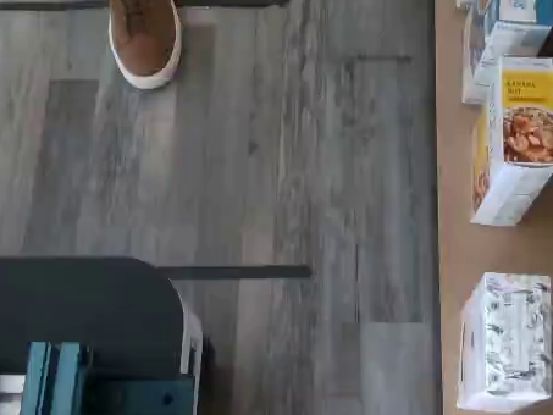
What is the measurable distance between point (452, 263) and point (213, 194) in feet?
1.184

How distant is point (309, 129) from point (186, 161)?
0.635 feet

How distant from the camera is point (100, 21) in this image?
1.217 m

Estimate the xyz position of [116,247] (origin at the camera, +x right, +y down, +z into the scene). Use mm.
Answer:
(-235, 58, 1086)

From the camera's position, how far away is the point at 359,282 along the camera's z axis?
1.031m

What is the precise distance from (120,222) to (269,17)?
15.93 inches

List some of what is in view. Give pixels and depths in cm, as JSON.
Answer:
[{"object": "dark mount", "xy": [37, 380], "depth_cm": 69.2}]

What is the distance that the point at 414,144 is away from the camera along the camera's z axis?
1087mm

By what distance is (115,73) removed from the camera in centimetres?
118.3

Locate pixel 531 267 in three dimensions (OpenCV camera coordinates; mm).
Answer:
(338, 80, 974)

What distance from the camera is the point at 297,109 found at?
1.124 m

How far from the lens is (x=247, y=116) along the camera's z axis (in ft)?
3.707

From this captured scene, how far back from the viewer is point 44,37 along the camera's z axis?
1.215 m

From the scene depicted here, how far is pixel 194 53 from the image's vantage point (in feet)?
3.861

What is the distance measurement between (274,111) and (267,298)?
0.950ft
